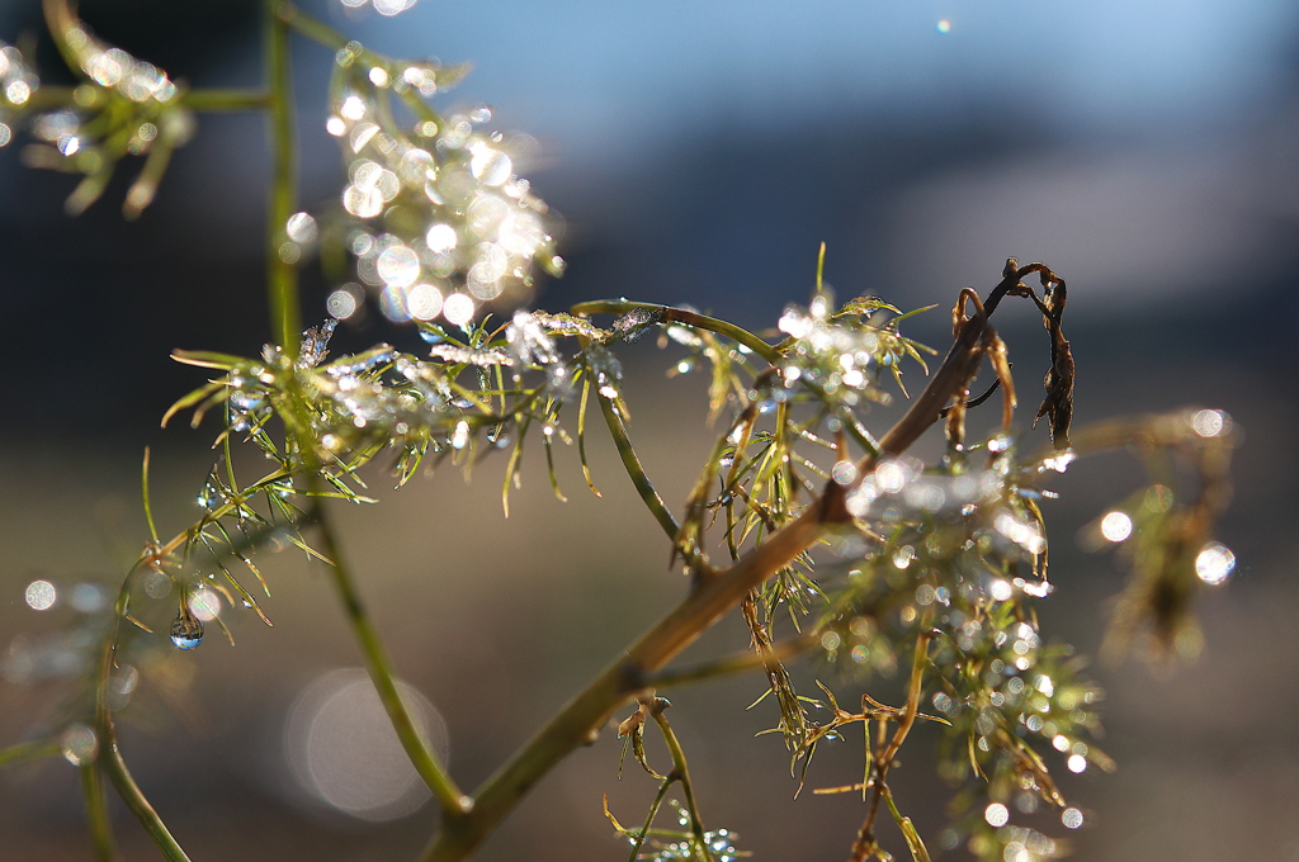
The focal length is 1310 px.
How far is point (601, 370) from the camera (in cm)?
15.3
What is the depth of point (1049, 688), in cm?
16.0
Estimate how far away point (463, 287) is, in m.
0.128
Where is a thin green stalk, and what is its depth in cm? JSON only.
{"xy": [386, 678], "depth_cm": 12.0}
